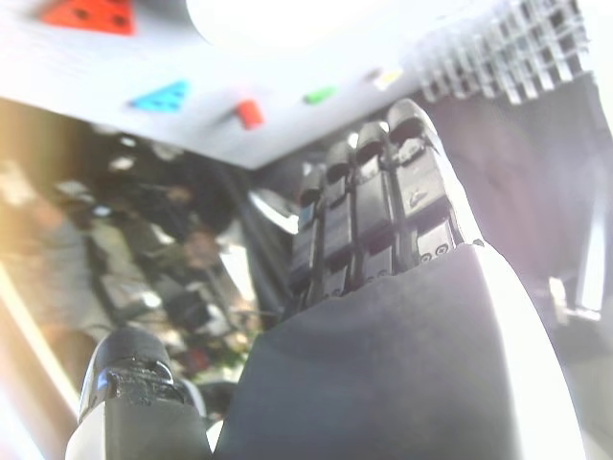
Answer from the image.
**Question:** camera to the surface at [48, 66] distance pls
[m] Round it.
**Answer:** I'd say 0.20 m.

**Question:** camera to the surface at [70, 80] distance pls
[m] Round it.
**Answer:** I'd say 0.23 m.

**Question:** camera to the surface at [131, 29] distance pls
[m] Round it.
**Answer:** I'd say 0.20 m.

**Question:** camera to the surface at [67, 66] distance pls
[m] Round it.
**Answer:** I'd say 0.21 m.

**Question:** camera to the surface at [192, 53] distance pls
[m] Round it.
**Answer:** I'd say 0.27 m.

